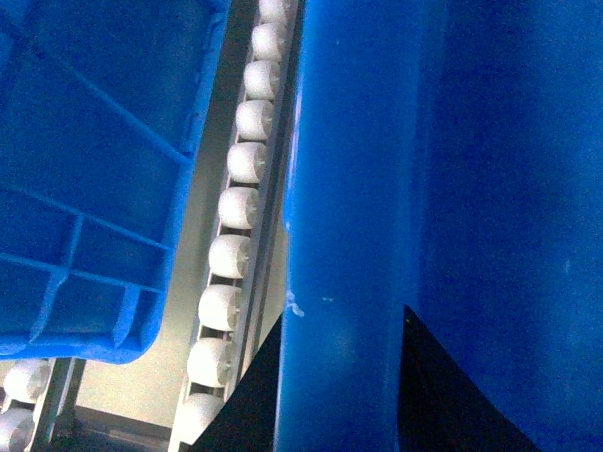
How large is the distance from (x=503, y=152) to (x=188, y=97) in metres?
0.20

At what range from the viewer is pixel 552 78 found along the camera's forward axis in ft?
0.68

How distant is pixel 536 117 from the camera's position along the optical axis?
0.672ft

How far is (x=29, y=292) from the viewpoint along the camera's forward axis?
168 mm

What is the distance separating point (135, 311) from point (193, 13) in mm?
197

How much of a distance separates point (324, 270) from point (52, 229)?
160mm

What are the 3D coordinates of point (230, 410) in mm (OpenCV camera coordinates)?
(-12, 31, 68)

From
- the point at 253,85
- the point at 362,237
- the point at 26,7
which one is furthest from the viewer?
the point at 253,85

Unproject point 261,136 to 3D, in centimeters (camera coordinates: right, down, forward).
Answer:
(-2.9, -6.5, 29.5)

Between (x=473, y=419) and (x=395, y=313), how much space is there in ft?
0.08

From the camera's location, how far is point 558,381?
185 mm

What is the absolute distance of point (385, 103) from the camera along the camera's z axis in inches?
2.46

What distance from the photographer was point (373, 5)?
0.207 ft

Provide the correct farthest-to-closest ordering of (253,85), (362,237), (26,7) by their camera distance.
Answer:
(253,85) > (26,7) > (362,237)

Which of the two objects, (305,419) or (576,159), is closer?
(305,419)

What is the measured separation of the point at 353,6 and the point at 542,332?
0.19 m

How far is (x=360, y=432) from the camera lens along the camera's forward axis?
0.204ft

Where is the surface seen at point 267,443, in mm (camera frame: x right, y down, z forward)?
(-6, 36, 65)

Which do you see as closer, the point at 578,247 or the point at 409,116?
the point at 409,116

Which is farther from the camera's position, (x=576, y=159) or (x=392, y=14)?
(x=576, y=159)

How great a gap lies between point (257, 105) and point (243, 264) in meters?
0.12

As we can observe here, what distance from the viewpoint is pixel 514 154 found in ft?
0.67

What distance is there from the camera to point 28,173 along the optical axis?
0.16 m
